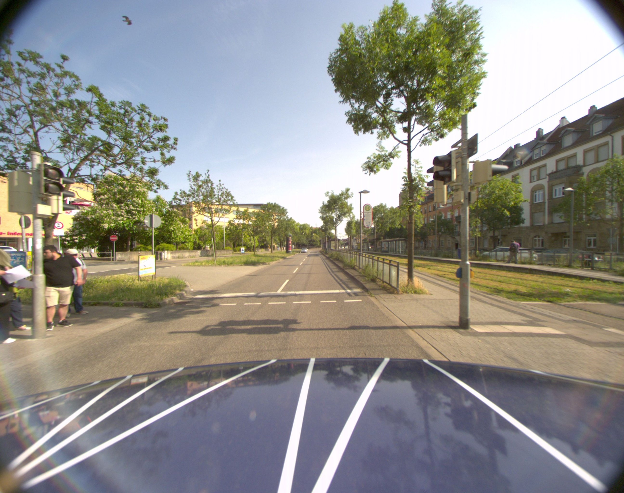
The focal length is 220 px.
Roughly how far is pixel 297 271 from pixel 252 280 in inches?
149

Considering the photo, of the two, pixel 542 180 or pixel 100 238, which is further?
pixel 542 180

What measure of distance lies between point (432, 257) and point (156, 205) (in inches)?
1249

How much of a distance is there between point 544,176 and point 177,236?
53.1 m

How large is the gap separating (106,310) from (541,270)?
19.2 m

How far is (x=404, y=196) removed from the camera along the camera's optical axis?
7105 mm

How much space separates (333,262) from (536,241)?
38662mm

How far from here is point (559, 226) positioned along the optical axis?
30.3 metres

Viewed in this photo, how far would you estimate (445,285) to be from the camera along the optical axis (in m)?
8.50

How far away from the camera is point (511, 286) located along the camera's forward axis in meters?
9.15

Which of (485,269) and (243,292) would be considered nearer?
(243,292)

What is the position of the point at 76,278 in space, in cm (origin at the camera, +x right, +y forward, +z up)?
(-506, 468, -63)

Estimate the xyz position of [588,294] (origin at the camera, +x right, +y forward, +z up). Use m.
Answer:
(9.43, 7.51, -1.55)

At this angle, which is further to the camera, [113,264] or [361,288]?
[113,264]

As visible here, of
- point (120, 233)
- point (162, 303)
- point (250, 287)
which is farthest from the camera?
point (120, 233)

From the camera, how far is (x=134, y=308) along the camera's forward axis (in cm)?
614

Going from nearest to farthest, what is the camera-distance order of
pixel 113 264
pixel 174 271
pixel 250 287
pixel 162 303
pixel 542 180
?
pixel 162 303 → pixel 250 287 → pixel 174 271 → pixel 113 264 → pixel 542 180

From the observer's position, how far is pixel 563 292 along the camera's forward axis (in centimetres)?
773

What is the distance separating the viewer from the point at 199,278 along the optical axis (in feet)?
39.7

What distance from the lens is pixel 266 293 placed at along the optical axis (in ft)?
27.0

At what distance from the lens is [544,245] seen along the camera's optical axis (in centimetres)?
3326

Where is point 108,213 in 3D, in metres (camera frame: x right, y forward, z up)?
(-19.68, 21.10, 3.45)

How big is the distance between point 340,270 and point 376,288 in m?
6.70
